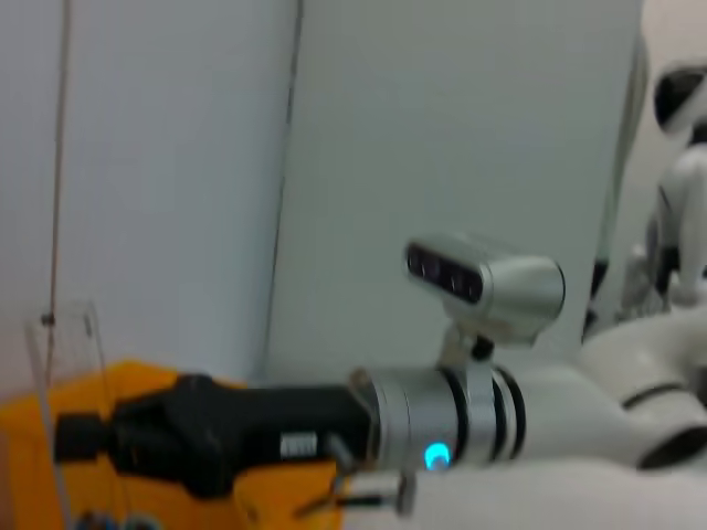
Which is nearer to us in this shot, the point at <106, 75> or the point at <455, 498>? The point at <106, 75>.
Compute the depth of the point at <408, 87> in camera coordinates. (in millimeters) Roughly 821 mm.
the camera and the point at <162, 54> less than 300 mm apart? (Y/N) N.
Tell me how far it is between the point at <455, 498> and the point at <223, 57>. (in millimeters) Roughly 500 mm.
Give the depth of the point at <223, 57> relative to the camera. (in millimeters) Roughly 682 mm.
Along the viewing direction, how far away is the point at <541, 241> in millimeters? Roughly 786 mm.
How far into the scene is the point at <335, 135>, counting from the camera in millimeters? Roughly 860 mm.
